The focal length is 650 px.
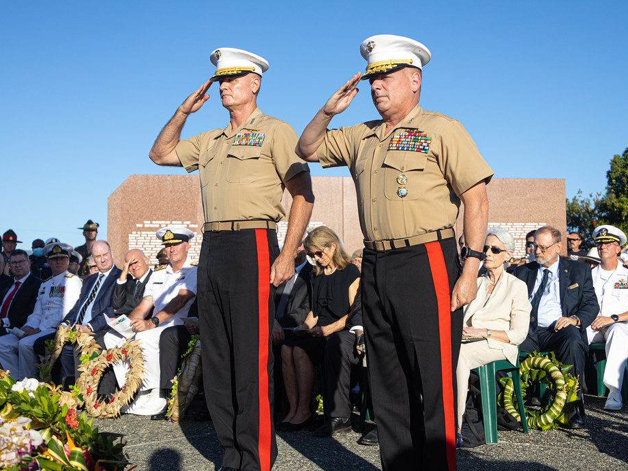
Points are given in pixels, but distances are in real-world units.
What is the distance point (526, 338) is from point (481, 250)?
129 inches

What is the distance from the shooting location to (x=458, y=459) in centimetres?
401

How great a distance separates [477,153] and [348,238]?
41.9ft

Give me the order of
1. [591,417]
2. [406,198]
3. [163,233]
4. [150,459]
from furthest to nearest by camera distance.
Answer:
[163,233] → [591,417] → [150,459] → [406,198]

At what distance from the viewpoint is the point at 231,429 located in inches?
134

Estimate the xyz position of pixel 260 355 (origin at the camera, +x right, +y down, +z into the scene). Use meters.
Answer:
(-0.28, 0.62, 3.37)

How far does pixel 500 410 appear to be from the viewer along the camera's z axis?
4.84 metres

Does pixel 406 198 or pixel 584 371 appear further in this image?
pixel 584 371

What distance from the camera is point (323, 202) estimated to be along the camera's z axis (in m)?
15.6

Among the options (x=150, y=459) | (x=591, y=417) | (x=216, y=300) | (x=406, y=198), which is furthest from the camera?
(x=591, y=417)

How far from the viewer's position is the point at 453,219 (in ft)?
9.60

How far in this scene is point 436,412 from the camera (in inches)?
109

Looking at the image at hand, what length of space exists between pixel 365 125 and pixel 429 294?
36.1 inches

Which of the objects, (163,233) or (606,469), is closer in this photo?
(606,469)

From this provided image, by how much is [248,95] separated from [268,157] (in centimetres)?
41

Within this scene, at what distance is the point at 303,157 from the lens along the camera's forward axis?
3279mm

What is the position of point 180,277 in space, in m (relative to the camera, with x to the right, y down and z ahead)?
(-1.28, 0.40, 6.21)

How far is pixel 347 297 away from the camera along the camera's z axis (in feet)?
17.8

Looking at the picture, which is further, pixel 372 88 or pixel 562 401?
pixel 562 401

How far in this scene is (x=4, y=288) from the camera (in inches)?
305

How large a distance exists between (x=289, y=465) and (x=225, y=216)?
158cm

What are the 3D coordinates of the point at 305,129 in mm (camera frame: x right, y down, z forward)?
(-40, -512, 3131)

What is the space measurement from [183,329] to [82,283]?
97.4 inches
